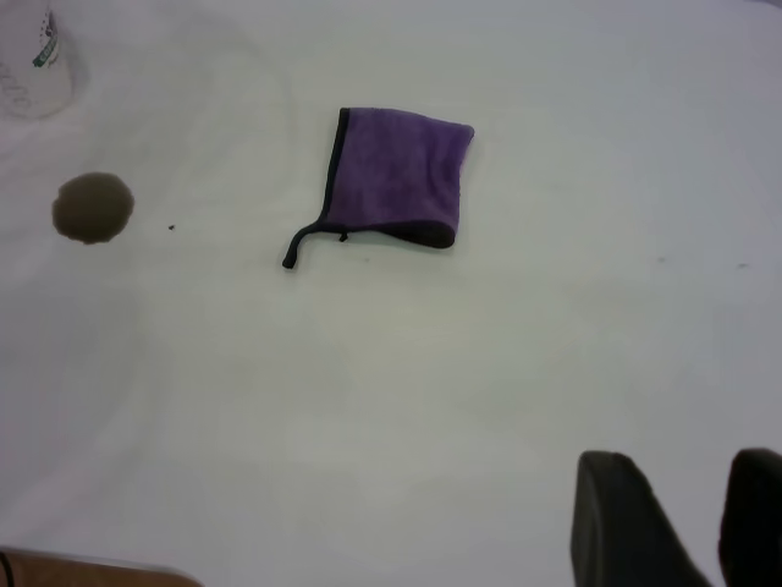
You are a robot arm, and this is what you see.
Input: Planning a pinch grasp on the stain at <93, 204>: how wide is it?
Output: 5.8 centimeters wide.
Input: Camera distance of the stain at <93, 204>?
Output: Around 57.4 centimeters.
